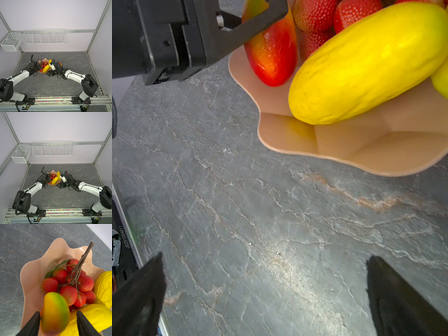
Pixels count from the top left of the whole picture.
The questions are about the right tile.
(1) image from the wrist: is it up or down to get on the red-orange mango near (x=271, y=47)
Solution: Up.
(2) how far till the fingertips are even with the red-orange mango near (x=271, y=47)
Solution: 15 cm.
